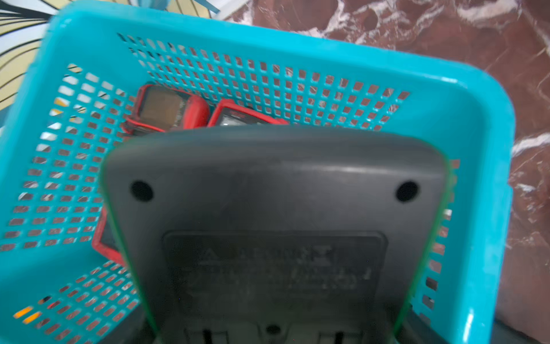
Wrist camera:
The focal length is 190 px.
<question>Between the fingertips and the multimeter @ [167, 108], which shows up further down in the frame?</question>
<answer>The fingertips.</answer>
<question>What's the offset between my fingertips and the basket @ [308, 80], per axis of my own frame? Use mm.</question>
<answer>30 millimetres right, then 78 millimetres up, then 110 millimetres forward.</answer>
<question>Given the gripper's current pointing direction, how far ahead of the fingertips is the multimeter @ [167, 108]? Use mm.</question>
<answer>153 millimetres.</answer>
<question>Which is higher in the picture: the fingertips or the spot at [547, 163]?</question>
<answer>The spot at [547, 163].</answer>
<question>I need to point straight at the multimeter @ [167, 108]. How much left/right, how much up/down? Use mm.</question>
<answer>114 millimetres left, then 49 millimetres up.</answer>
